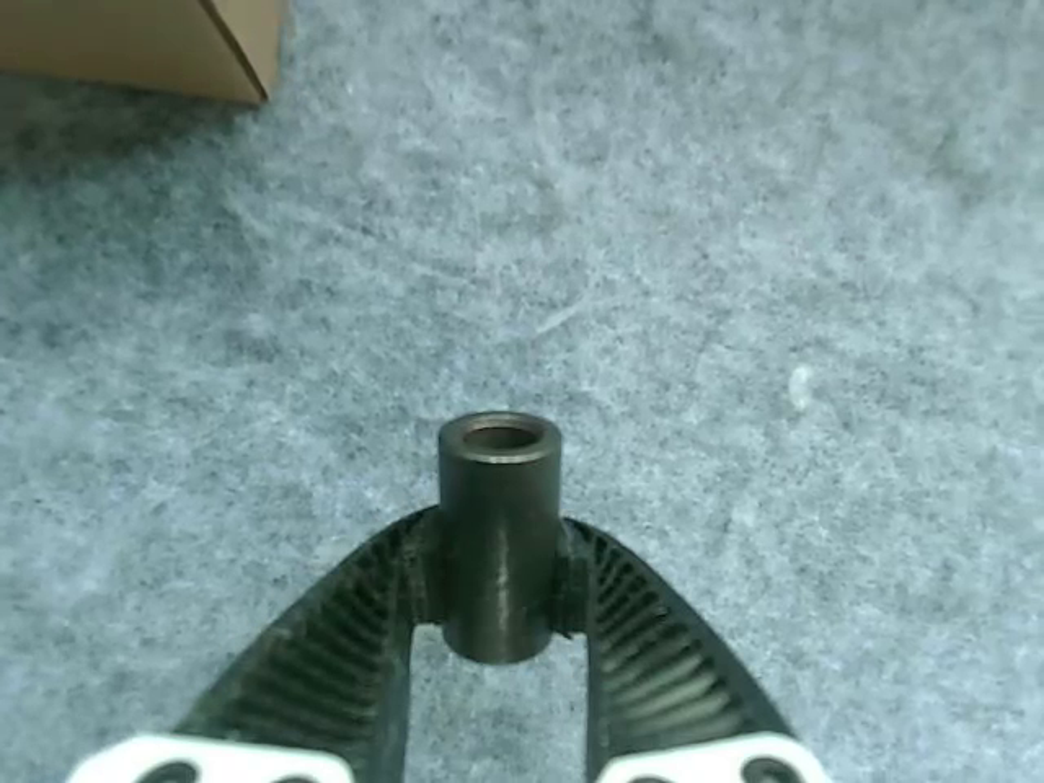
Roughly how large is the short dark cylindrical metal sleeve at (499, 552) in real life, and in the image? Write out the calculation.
Actual size ~ 3.8 cm
Edge pixels: (499, 413), (499, 663)
Size in the image = 663 - 413 = 250 px
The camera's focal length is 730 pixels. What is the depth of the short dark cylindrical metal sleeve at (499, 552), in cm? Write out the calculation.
Distance = focal length * actual size / size in the image = 730 * 3.8 / 250 = 11.1 cm
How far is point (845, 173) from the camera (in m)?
0.163
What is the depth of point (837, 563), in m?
0.159
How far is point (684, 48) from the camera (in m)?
0.162
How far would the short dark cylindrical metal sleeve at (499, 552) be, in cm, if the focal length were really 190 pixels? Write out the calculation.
Distance = focal length * actual size / size in the image = 190 * 3.8 / 250 = 2.9 cm
